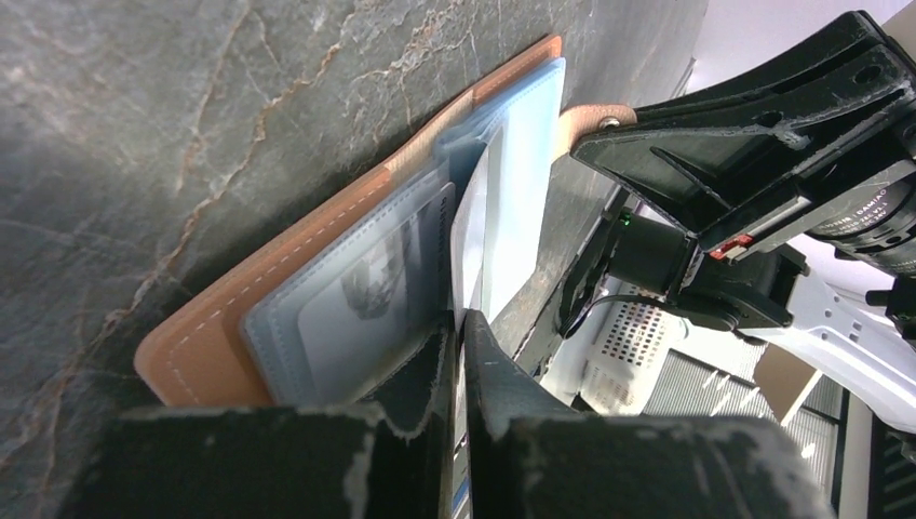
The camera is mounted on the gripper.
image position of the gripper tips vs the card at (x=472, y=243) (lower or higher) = Lower
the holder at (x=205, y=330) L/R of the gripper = Left
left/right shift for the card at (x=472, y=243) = 0.004 metres right
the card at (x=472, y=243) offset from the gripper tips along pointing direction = 0.017 metres
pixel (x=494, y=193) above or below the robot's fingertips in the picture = Above
